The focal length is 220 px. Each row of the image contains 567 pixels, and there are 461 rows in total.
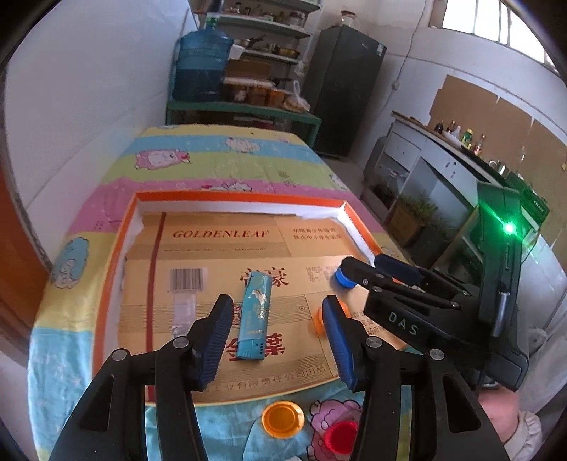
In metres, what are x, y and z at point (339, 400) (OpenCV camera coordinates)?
(0.050, 0.130, 0.142)

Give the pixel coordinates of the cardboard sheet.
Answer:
(220,255)

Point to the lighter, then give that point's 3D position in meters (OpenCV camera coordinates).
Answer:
(254, 317), at (-0.020, 0.061, 0.172)

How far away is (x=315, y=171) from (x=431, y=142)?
1045 mm

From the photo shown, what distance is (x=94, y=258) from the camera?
0.176m

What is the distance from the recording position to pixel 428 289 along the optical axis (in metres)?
0.168

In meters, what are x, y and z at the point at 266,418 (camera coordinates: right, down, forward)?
(-0.009, 0.126, 0.119)

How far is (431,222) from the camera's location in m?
1.119

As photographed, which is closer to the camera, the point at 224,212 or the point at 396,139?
the point at 224,212

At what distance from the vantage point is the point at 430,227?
1074 millimetres

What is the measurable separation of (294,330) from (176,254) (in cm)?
13.8

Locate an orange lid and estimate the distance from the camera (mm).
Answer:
(282, 419), 123 mm

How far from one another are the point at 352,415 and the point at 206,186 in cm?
34.5

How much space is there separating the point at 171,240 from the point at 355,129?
2.404 metres

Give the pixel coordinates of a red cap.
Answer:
(341, 437)

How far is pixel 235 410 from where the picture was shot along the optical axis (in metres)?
0.123

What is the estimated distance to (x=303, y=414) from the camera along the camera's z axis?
123 millimetres

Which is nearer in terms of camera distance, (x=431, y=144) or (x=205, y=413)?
(x=205, y=413)

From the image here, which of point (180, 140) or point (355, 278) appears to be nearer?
point (355, 278)

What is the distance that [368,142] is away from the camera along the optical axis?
2.068 m

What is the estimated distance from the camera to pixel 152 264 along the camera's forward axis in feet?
0.621

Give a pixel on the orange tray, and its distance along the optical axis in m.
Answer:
[106, 284], 0.138 m

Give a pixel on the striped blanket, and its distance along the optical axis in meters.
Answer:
(213, 167), 0.374 meters
